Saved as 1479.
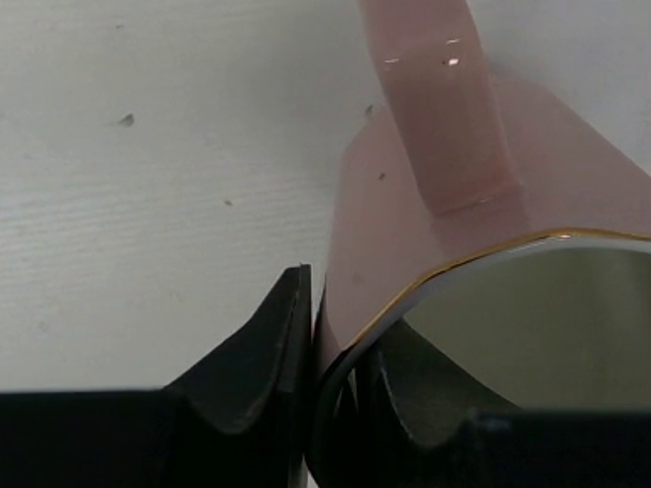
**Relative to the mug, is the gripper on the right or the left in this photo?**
Left.

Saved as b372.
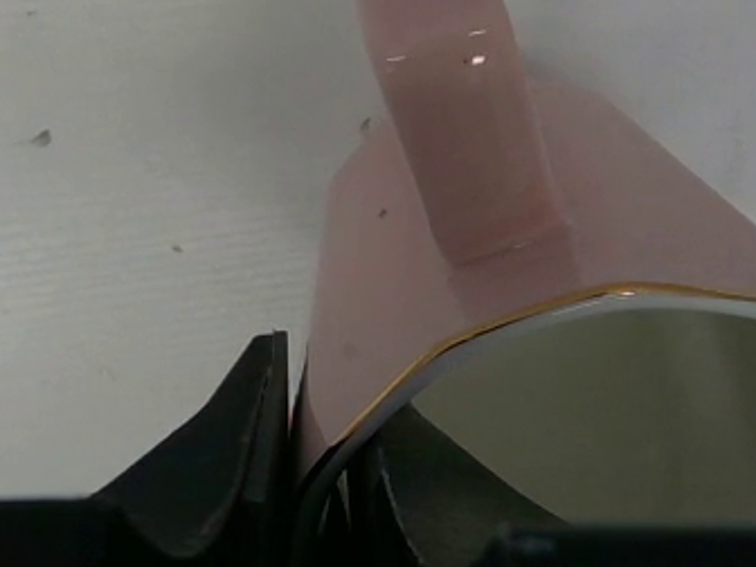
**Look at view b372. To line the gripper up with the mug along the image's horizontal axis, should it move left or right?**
Right.

